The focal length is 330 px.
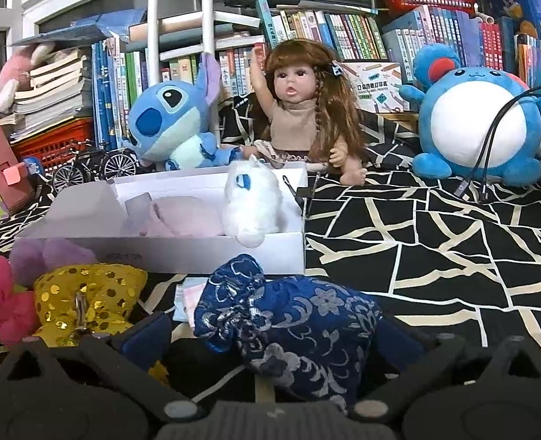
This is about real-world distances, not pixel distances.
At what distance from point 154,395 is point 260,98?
1.612ft

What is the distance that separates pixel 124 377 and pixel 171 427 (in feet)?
0.082

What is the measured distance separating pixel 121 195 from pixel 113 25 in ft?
1.714

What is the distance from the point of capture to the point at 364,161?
0.523 meters

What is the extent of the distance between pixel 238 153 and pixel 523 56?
0.617 metres

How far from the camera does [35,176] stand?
1.865 feet

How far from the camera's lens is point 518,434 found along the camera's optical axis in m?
0.039

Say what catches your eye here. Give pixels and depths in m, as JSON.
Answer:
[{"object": "white box", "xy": [193, 246], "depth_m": 0.242}, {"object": "blue brocade pouch", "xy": [293, 325], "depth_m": 0.139}]

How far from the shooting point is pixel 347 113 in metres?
0.450

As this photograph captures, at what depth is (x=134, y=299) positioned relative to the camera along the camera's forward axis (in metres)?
0.195

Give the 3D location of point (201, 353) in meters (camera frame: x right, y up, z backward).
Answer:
(-0.039, -0.074, -0.169)

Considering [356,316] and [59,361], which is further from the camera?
[356,316]

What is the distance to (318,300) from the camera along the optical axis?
0.147m

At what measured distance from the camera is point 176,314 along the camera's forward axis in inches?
7.68

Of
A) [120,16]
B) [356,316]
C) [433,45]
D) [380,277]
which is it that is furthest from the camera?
[120,16]

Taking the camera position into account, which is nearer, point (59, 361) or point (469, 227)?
point (59, 361)

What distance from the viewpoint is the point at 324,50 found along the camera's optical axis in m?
0.449

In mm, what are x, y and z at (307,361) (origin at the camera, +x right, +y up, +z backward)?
(15, -60, -129)
